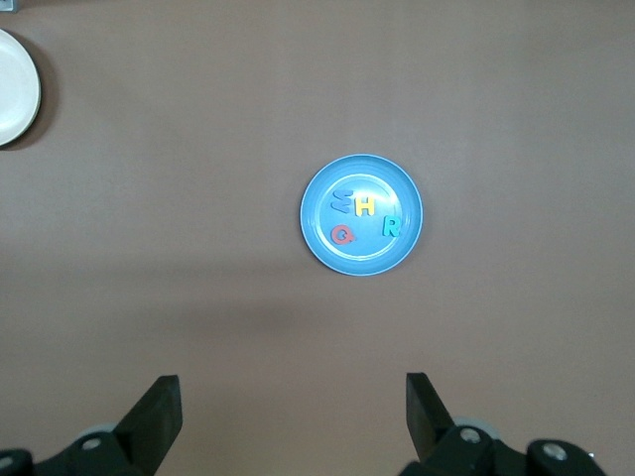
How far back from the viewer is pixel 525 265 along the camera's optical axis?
646 millimetres

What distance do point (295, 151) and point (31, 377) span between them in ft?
2.034

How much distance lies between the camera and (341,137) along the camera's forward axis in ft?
2.094

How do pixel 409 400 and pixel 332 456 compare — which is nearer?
pixel 409 400

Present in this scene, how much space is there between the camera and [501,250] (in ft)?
2.116

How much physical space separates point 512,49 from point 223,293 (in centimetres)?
62.8

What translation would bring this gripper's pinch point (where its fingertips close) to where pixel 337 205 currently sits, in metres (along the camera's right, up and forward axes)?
(0.041, 0.116, 0.475)

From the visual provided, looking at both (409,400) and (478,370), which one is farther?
(478,370)

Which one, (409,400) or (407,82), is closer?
(409,400)

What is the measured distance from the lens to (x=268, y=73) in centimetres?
63.4

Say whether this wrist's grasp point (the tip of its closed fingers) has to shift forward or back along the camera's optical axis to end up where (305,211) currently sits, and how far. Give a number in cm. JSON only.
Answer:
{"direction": "forward", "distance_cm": 46.5}

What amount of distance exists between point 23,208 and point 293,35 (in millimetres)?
550

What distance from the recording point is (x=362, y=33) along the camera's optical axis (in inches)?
24.61

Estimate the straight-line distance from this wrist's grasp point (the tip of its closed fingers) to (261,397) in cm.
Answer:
56.1

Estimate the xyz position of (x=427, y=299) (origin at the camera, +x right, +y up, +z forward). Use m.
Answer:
(0.183, -0.103, 0.654)

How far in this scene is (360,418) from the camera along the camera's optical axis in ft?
2.202

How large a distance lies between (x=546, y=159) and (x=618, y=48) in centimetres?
20.7

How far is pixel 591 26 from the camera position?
0.615 metres

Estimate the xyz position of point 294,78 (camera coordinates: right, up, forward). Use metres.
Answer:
(-0.042, 0.266, 0.633)

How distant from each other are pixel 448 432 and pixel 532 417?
697 millimetres

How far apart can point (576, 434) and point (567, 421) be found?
0.029 metres

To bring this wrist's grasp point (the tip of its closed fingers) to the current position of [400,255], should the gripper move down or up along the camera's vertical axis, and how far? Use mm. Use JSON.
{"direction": "up", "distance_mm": 34}

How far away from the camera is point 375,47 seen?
0.626 metres

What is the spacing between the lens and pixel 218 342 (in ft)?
2.192

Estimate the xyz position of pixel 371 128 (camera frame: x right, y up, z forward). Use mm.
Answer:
(86, 184, 636)
